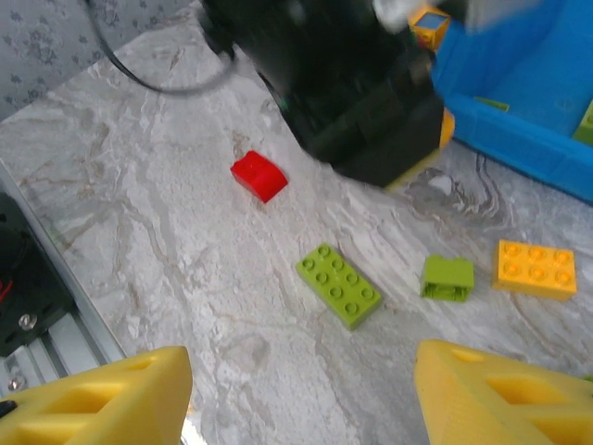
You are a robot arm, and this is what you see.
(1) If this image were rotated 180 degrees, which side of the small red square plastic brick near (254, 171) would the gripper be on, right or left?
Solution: left
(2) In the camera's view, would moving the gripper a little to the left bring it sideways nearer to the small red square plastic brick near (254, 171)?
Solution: yes
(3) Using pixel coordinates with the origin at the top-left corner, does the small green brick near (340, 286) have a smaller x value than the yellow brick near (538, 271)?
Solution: yes
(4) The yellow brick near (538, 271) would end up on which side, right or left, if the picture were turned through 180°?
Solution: left
